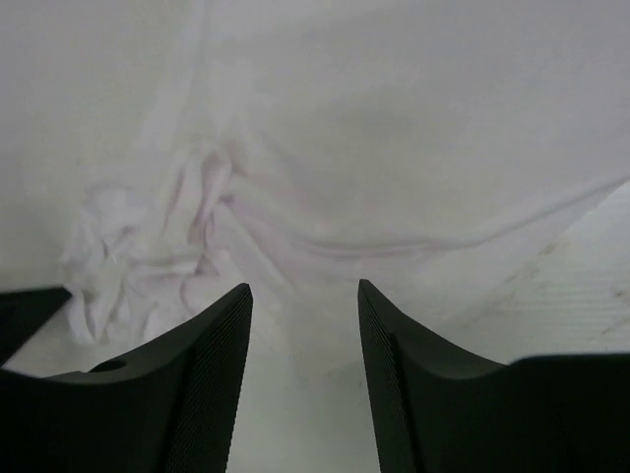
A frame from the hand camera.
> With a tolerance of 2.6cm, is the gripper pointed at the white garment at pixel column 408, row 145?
no
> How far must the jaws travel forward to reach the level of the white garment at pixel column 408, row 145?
10.4cm
